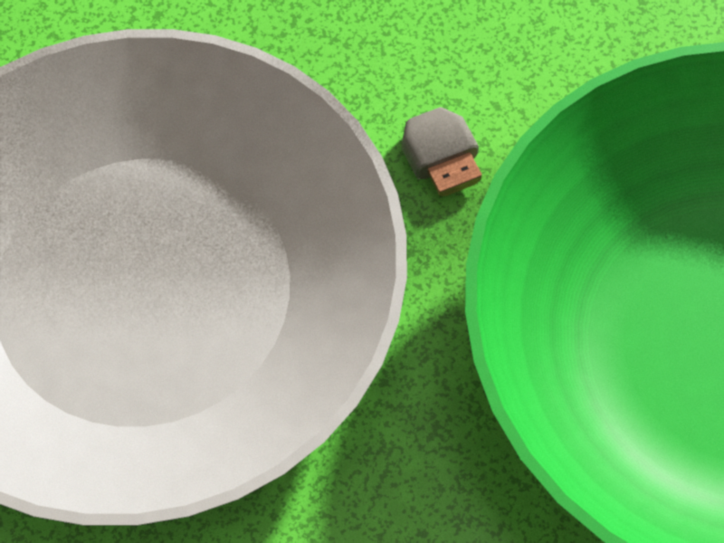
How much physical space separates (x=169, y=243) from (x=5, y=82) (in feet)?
0.226

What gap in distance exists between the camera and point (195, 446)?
1.303ft

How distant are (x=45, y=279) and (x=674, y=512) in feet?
0.626

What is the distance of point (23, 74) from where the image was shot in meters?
0.435

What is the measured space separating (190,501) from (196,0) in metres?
0.178

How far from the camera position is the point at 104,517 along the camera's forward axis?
37.4cm

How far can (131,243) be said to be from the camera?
43.1cm

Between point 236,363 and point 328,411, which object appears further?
point 236,363

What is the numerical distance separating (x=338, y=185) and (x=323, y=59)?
5.8 cm

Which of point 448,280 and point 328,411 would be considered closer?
point 328,411

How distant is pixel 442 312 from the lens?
1.393 feet

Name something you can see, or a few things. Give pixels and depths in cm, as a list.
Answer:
- plug [442, 150]: 43.8 cm

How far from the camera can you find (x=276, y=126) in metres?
0.435

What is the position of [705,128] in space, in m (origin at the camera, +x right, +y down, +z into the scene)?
(0.102, -0.042, 0.430)

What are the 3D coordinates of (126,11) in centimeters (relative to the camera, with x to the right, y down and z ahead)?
(-7.7, -8.5, 47.2)

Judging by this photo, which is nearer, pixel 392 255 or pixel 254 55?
pixel 392 255

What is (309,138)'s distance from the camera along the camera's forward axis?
1.413 ft

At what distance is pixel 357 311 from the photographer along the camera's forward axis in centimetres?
40.6
